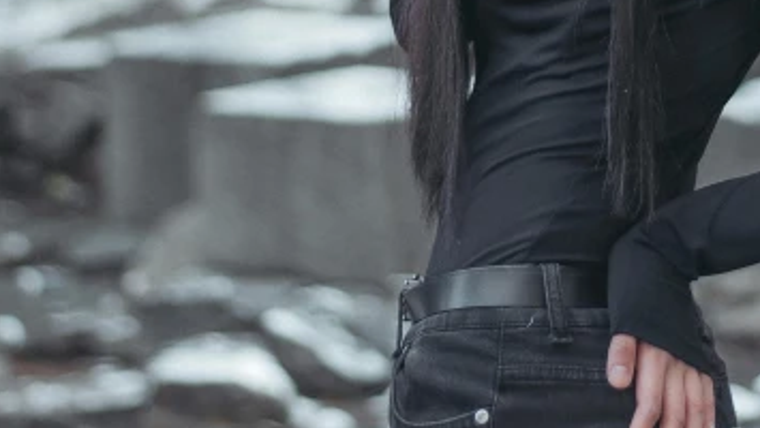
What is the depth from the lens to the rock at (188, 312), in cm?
528.1
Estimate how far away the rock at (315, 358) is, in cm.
486.7
